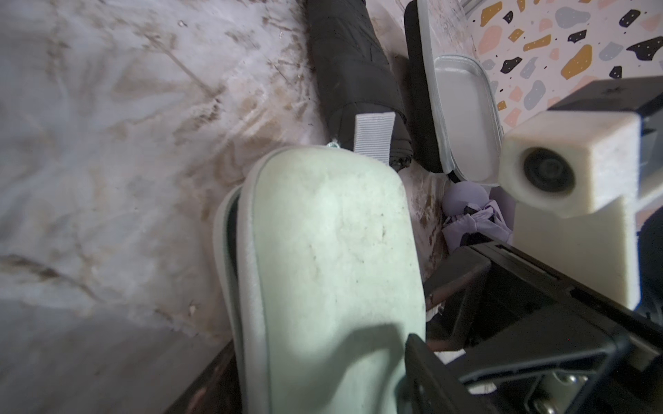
fingertip plane to the black umbrella seen at (x=351, y=71)	10.2 cm
sideways offset of the lilac umbrella seen at (x=465, y=210) from fingertips	right 13.2 cm
TCP to the open black case seen at (x=462, y=118) along tool axis	26.8 cm
